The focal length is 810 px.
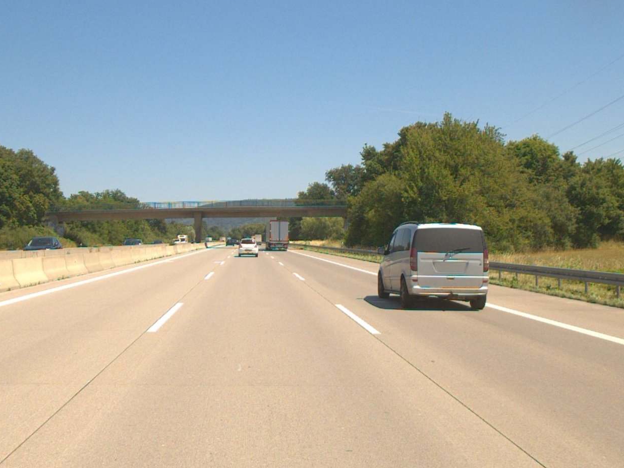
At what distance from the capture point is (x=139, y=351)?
10789mm

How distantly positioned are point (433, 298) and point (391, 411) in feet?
34.6

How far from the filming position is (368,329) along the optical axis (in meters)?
14.0

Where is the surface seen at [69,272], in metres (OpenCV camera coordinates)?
(-9.23, 1.38, 30.62)

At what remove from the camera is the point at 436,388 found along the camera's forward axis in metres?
8.48

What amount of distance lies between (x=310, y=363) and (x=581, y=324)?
7456mm

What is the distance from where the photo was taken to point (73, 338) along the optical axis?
12.2 meters

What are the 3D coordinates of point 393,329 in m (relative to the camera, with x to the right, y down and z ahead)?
(1.39, 1.56, 14.01)

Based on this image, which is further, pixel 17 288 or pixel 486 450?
pixel 17 288

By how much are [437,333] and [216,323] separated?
12.8 ft

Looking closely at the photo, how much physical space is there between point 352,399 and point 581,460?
255cm

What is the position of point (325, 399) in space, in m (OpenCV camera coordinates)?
(0.12, 1.52, 7.86)

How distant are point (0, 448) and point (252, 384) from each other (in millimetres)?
3242

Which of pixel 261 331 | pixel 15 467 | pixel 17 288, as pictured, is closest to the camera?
pixel 15 467

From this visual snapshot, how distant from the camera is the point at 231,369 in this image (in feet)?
31.0

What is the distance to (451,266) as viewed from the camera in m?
17.1

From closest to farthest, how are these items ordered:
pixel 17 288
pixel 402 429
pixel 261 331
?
pixel 402 429 < pixel 261 331 < pixel 17 288

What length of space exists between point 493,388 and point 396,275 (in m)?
11.6

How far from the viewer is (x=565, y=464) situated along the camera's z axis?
5.69m

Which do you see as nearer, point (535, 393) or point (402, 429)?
point (402, 429)

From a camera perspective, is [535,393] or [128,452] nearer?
[128,452]

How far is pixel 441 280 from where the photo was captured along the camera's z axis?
56.0 feet

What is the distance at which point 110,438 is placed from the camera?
6.13m
